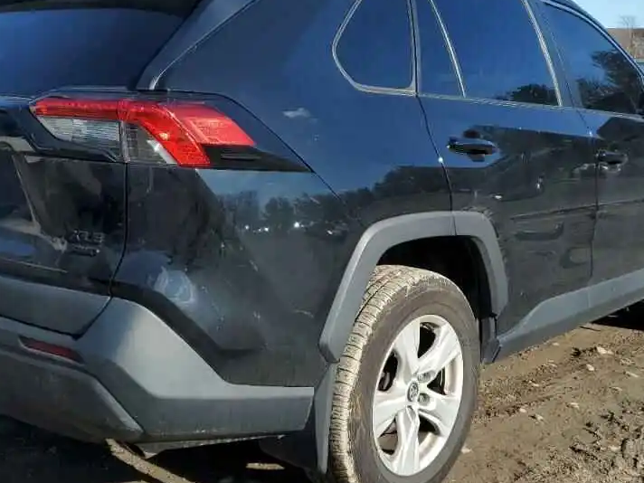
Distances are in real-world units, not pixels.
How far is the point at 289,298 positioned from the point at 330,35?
0.86 metres

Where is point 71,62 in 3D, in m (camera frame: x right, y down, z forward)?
(-0.73, -0.53, 2.54)

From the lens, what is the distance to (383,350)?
9.07 ft

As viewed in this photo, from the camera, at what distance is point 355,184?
2620 mm

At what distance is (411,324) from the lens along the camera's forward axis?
2871 mm

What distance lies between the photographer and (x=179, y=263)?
7.54 ft

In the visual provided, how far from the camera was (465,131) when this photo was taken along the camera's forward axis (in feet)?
10.1

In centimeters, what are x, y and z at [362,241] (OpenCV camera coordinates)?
(12, 0, 264)

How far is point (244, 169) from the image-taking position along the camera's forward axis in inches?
93.2

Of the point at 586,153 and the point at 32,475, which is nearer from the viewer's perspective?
the point at 32,475

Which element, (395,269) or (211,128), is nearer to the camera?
(211,128)

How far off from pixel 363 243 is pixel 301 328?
331 mm

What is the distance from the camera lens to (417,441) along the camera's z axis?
3.02m

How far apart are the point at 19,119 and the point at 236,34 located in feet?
2.15

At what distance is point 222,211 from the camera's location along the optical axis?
2.32 m

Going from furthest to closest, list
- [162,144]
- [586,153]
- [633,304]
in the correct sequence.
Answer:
[633,304], [586,153], [162,144]

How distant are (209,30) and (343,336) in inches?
38.5

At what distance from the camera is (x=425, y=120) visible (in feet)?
9.66

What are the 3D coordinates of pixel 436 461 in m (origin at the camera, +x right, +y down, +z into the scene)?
(0.40, 0.77, 3.06)

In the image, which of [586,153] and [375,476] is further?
[586,153]

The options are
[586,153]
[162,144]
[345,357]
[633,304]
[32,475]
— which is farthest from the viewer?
[633,304]

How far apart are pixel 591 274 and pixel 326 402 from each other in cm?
173

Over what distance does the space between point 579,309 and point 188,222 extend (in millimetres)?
2101
